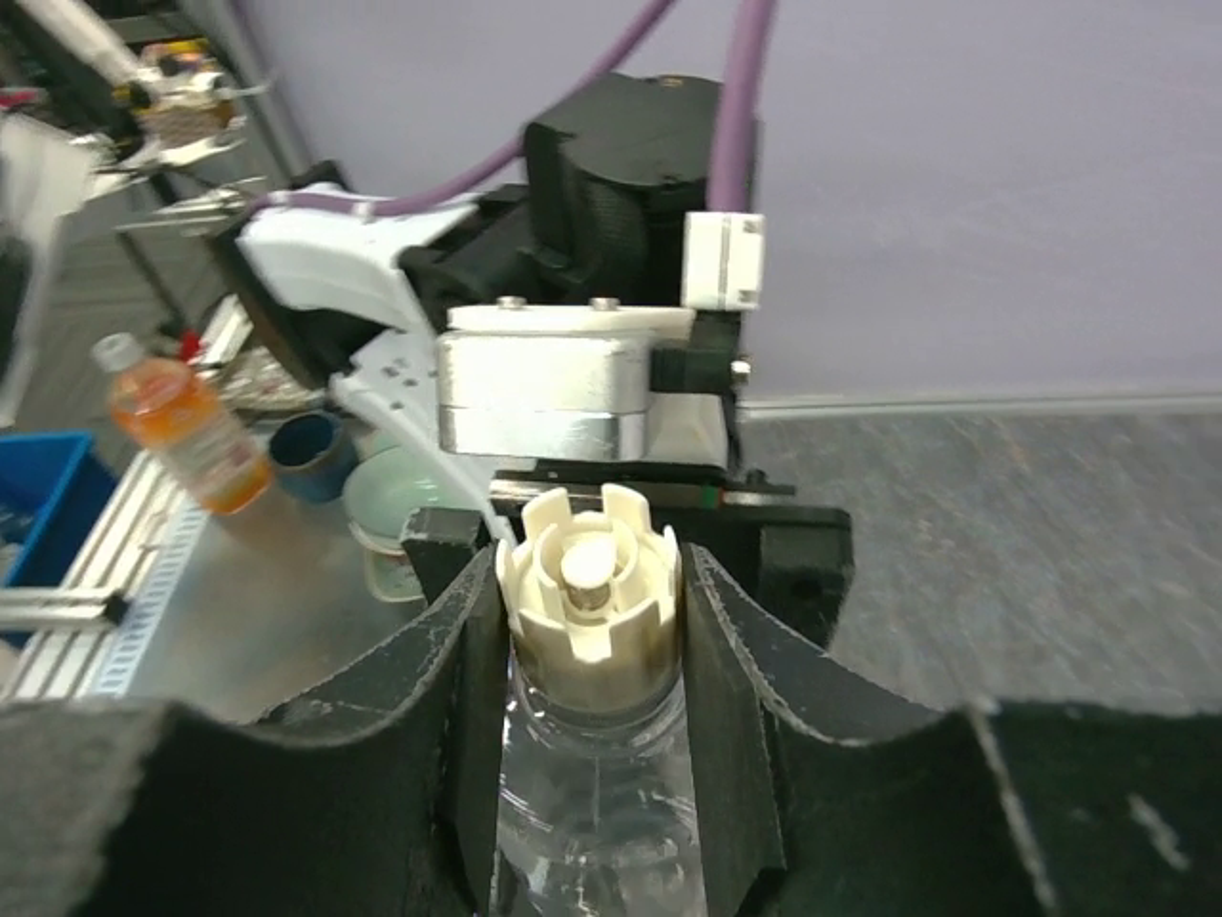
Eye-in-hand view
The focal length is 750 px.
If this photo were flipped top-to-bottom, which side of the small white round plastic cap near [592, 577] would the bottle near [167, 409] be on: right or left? left
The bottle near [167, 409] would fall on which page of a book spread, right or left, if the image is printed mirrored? right
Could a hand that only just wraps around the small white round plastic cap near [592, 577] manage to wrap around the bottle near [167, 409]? no
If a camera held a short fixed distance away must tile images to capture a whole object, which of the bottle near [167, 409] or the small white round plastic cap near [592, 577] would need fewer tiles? the small white round plastic cap
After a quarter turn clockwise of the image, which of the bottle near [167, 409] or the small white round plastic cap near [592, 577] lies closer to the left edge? the small white round plastic cap
